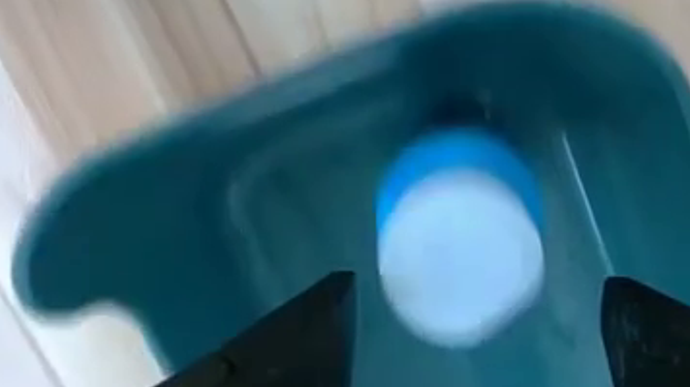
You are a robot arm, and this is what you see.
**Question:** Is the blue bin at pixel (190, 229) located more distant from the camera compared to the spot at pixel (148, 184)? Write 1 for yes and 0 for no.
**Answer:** 1

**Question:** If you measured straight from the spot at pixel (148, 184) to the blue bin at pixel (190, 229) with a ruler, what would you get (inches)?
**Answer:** 1.4 in

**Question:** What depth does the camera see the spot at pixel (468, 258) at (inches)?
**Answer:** 3.7 in

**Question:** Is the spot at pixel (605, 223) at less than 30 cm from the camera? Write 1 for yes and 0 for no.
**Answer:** 1

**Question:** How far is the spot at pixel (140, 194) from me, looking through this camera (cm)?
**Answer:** 16.5 cm

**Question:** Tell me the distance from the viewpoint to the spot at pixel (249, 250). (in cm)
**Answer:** 21.4 cm

